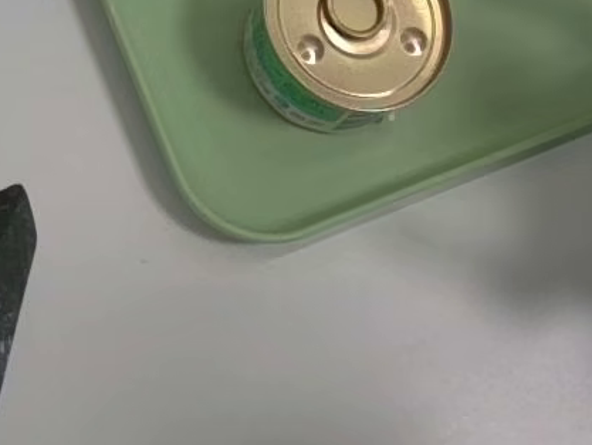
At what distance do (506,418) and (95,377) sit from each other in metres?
0.147

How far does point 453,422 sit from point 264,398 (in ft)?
0.229

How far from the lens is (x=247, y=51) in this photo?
12.59 inches

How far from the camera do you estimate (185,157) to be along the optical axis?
31.1cm

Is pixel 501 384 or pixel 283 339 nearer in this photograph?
pixel 283 339

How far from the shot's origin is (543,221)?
1.141ft

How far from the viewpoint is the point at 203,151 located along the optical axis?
1.027 feet

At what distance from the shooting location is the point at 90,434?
0.947ft

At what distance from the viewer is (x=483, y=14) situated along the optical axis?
354mm

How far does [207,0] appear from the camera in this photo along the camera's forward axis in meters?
0.323

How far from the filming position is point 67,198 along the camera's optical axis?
0.300 metres

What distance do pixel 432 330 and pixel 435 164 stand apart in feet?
0.199

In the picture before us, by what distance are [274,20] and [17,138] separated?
9.1 cm

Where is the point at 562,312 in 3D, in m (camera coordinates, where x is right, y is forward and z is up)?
(0.101, 0.344, -0.034)

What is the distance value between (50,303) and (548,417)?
18.3 centimetres

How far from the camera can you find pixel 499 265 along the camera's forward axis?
0.339 m

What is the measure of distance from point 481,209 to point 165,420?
139mm

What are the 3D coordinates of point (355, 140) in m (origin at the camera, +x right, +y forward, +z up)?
(0.021, 0.329, 0.029)

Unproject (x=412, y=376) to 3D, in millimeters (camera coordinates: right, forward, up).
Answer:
(41, 323, -54)
